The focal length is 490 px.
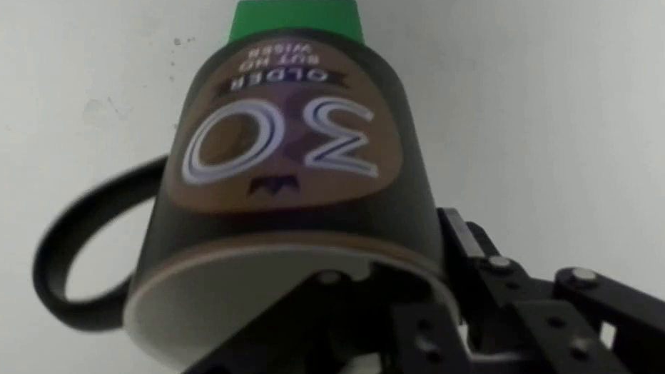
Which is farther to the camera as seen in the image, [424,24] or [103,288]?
[103,288]

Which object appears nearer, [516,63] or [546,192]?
[516,63]

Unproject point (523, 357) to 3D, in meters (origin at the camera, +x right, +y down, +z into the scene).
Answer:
(0.036, 0.032, 0.092)

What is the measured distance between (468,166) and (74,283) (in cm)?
22.7

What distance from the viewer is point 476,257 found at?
0.130m

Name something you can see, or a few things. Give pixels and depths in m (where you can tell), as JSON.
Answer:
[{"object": "green block", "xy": [300, 13]}, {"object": "tilted dark mug", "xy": [296, 133], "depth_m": 0.124}]

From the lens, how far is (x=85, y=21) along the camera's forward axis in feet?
0.733

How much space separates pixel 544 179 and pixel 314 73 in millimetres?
170

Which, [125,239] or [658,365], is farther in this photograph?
[125,239]

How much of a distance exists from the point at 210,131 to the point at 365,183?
44 mm

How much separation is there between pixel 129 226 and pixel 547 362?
0.231 m

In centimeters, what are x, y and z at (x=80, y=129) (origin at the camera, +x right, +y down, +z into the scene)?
(-12.6, -2.9, 24.2)

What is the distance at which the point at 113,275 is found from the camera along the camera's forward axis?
274 mm

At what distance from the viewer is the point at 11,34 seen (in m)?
0.225

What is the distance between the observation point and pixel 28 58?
22.9 centimetres

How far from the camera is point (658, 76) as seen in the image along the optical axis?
24.1 cm

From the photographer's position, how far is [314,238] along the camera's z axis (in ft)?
0.346

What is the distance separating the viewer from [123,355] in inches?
11.59
